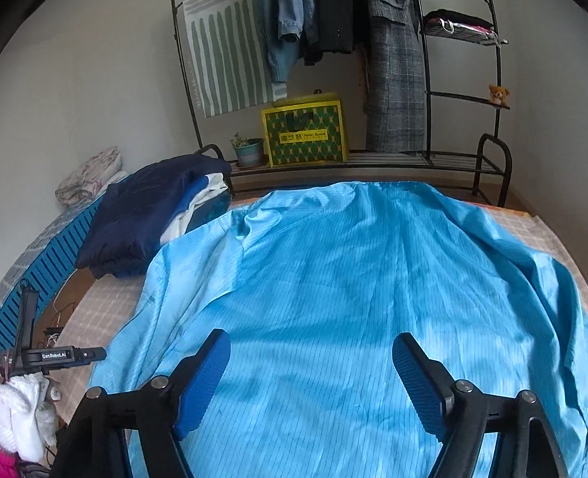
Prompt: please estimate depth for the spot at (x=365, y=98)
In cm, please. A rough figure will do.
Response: It's roughly 81 centimetres from the lens.

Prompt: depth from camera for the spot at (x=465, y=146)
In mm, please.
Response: 1120 millimetres.

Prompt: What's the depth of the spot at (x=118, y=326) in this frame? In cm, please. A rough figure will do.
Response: I'd estimate 37 centimetres.

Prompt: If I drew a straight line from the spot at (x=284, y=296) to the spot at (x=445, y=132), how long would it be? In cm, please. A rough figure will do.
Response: Approximately 133 centimetres.

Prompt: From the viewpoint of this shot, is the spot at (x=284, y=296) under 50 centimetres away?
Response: yes

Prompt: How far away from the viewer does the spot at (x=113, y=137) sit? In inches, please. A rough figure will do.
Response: Approximately 67 inches.

